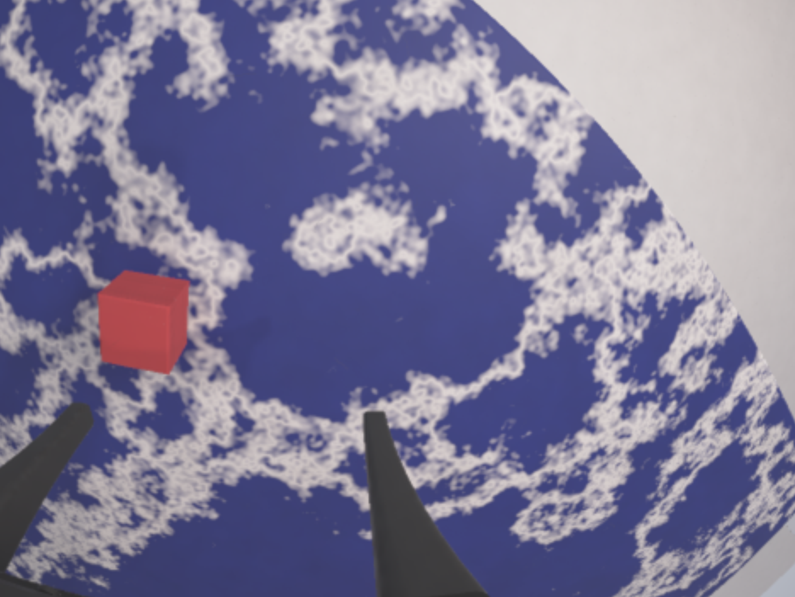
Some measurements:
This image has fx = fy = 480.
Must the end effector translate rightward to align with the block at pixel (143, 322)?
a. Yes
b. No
b
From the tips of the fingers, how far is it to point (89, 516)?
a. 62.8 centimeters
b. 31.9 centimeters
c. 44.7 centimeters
b
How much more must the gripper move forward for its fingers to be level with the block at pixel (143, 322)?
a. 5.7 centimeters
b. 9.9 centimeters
b
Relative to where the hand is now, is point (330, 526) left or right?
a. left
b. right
b
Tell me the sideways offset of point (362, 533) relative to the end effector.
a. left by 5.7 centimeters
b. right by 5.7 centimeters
b
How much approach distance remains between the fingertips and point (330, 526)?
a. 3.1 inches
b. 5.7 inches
b
